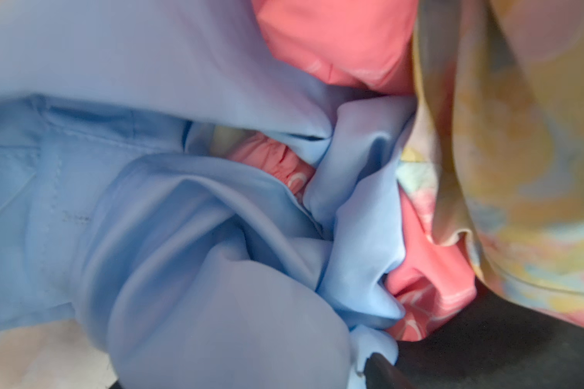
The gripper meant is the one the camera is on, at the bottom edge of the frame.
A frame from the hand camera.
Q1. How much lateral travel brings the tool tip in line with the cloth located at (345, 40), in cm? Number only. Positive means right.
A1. 2.7

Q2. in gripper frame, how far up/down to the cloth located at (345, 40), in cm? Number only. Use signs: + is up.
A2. 9.9

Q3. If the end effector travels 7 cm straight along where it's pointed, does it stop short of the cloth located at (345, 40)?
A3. no

